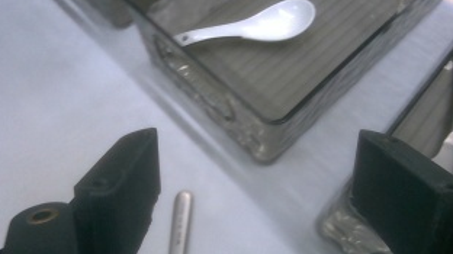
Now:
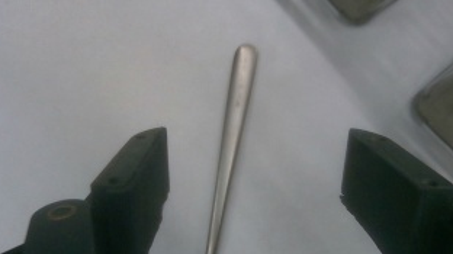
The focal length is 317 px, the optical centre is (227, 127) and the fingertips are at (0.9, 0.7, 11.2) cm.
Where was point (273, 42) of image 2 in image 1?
[205, 185]
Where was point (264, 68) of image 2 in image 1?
[200, 209]
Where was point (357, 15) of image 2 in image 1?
[267, 159]
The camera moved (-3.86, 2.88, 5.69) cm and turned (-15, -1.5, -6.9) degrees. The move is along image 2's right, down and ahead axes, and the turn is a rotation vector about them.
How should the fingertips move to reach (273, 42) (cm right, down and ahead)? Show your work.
Match in image 1: (205, 185)
Lens distortion: small
Corrected for the turn = (205, 185) rotated by (15, 1.5, 6.9) degrees = (212, 99)
Parallax in x = 212 − 273 = -61 px
Pixels from centre = 212 − 227 = -15 px
Depth = (focal length × move right − pixels from centre × move ahead) ÷ parallax = (317 × (-3.86) − (-15) × 5.69) ÷ (-61) = (-1223.62 − (-85.35)) ÷ (-61) = -1138.27 ÷ (-61) = 18.7 cm
Right of the camera = (x − centre x) × depth ÷ focal length = (273 − 227) × 18.7 ÷ 317 = 2.7 cm
Down from the camera = (y − centre y) × depth ÷ focal length = (42 − 127) × 18.7 ÷ 317 = -5.0 cm
Offset = (right, down, depth) − fingertips = (2.7, -5.0, 18.7) − (0.9, 0.7, 11.2) = (1.8, -5.7, 7.5) cm
If I closed now, would that point be between the fingertips? no
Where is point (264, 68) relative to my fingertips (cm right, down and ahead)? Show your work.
Match in image 1: (200, 209)
Lens distortion: small
Corrected for the turn = (200, 209) rotated by (15, 1.5, 6.9) degrees = (205, 121)
Parallax in x = 205 − 264 = -59 px
Pixels from centre = 205 − 227 = -22 px
Depth = (focal length × move right − pixels from centre × move ahead) ÷ parallax = (317 × (-3.86) − (-22) × 5.69) ÷ (-59) = (-1223.62 − (-125.18)) ÷ (-59) = -1098.44 ÷ (-59) = 18.6 cm
Right of the camera = (x − centre x) × depth ÷ focal length = (264 − 227) × 18.6 ÷ 317 = 2.2 cm
Down from the camera = (y − centre y) × depth ÷ focal length = (68 − 127) × 18.6 ÷ 317 = -3.5 cm
Offset = (right, down, depth) − fingertips = (2.2, -3.5, 18.6) − (0.9, 0.7, 11.2) = (1.3, -4.2, 7.4) cm
If I closed now, would that point be between the fingertips? no
